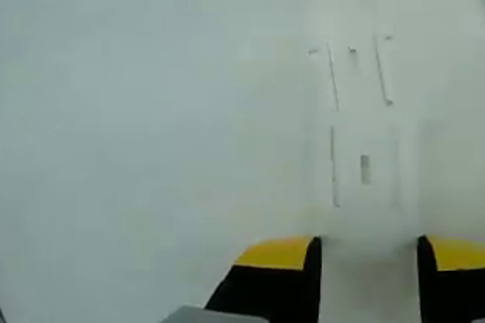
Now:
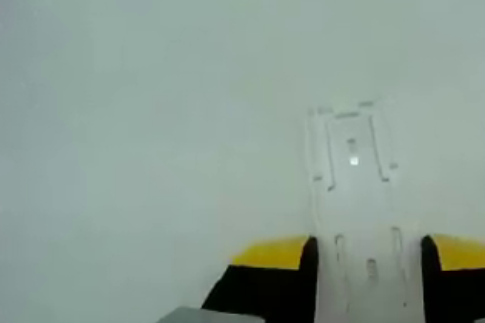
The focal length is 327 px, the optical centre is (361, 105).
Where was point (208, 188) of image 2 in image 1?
[206, 22]
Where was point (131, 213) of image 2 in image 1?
[133, 64]
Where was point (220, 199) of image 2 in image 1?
[218, 30]
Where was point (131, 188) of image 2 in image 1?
[132, 41]
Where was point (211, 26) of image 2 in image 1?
out of view
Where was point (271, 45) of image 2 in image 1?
out of view
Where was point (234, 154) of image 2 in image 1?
out of view
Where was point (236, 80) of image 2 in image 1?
out of view
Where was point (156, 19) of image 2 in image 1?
out of view
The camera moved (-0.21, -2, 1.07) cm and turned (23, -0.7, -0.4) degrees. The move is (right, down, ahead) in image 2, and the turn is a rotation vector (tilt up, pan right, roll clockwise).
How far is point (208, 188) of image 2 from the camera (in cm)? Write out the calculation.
Same point in image 1: (206, 22)
Lens distortion: too large to triangulate
Depth by eye ≈ 13.3 cm
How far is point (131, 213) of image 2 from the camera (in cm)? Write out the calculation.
Same point in image 1: (133, 64)
Lens distortion: too large to triangulate
Depth by eye ≈ 12.6 cm
